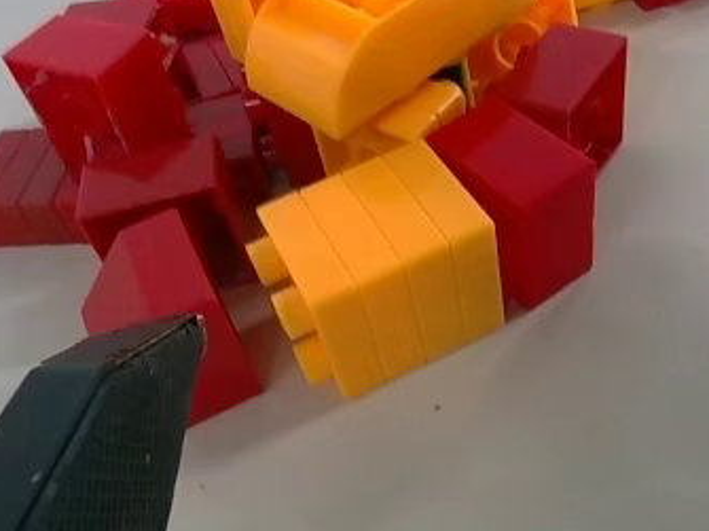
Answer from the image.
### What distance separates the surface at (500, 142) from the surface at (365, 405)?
2 inches

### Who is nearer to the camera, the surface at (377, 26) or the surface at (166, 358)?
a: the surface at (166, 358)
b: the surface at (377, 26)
a

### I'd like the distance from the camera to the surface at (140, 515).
3 inches

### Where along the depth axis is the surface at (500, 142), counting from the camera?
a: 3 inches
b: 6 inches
b

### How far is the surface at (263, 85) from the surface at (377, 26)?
1 inch

